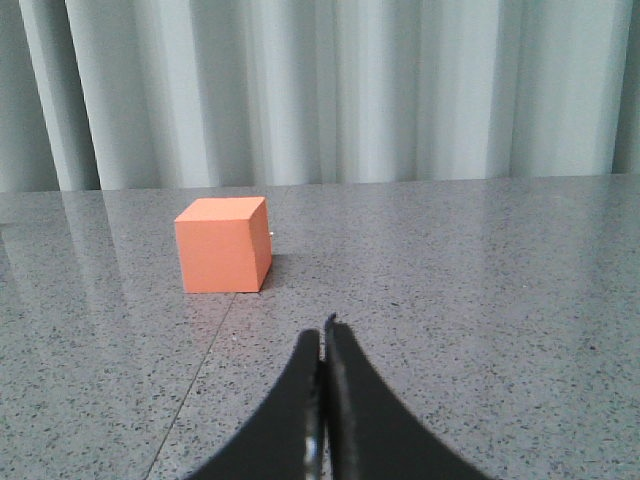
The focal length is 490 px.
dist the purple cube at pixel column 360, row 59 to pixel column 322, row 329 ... No purple cube in this image
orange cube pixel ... column 222, row 244
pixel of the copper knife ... No copper knife in this image
